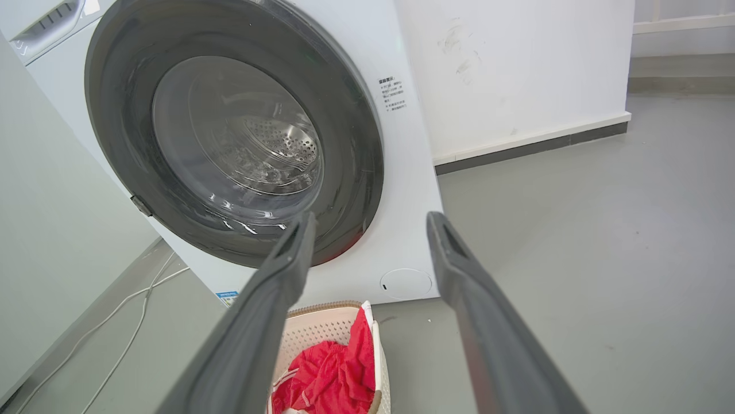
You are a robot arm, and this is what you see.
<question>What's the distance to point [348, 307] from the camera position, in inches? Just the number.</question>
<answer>22.4</answer>
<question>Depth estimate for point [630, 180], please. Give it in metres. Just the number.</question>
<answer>0.776</answer>
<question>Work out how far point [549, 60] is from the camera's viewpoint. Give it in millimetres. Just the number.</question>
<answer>859</answer>
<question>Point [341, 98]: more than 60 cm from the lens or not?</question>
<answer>No</answer>
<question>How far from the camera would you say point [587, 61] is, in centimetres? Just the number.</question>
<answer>85.0</answer>
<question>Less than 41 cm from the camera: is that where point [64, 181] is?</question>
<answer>No</answer>
